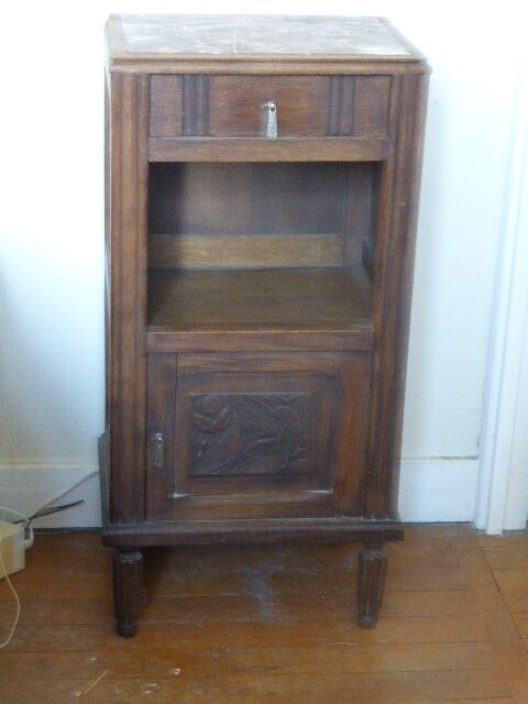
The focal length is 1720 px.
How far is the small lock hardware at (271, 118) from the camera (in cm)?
217.8
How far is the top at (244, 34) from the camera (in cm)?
229.3
